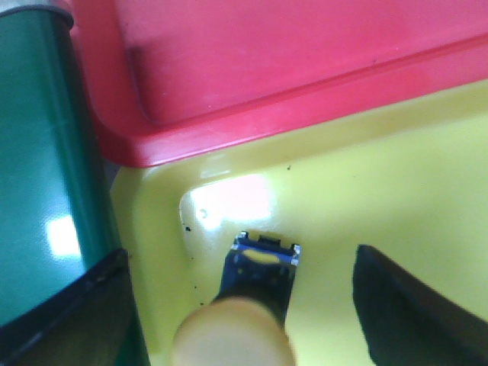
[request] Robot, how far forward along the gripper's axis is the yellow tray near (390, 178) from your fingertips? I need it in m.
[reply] That'd be 0.076 meters.
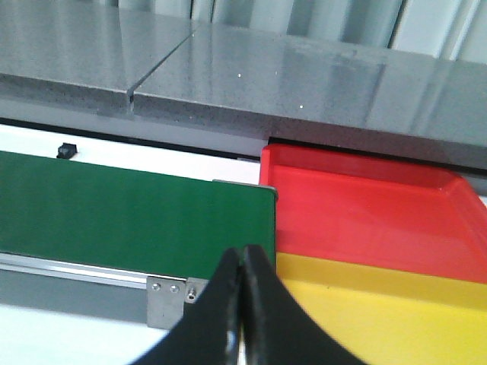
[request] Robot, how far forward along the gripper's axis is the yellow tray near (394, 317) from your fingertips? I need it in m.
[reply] That'd be 0.219 meters.
